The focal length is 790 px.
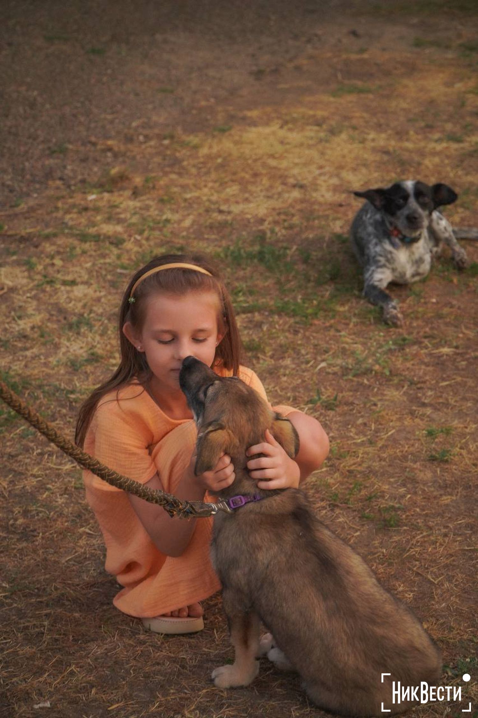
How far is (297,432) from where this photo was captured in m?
3.71

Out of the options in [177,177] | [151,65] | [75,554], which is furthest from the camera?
[151,65]

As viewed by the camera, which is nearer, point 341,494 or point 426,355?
point 341,494

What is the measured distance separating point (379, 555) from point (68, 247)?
5133 millimetres

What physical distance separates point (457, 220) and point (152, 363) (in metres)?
5.83

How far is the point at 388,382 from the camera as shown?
596cm

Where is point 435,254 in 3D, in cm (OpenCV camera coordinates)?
(197, -105, 794)

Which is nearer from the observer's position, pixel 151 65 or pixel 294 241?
pixel 294 241

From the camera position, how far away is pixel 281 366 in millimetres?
6223

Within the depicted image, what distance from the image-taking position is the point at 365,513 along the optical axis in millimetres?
4574

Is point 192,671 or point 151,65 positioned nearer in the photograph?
point 192,671

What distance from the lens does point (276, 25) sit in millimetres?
16875

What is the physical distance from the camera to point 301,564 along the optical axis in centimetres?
314

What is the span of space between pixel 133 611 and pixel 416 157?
777 cm

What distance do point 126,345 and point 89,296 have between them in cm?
335

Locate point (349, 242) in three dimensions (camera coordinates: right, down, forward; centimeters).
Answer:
(115, -121, 824)

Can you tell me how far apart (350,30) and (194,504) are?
15.0 metres

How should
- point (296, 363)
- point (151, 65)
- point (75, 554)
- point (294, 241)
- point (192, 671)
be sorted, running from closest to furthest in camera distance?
point (192, 671), point (75, 554), point (296, 363), point (294, 241), point (151, 65)

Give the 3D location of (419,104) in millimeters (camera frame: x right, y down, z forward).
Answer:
(2732, -3834, 11961)

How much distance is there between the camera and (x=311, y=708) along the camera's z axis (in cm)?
324

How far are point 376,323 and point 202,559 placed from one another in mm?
3517

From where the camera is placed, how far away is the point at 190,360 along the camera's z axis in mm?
3471

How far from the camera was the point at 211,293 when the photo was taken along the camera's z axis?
3.82m
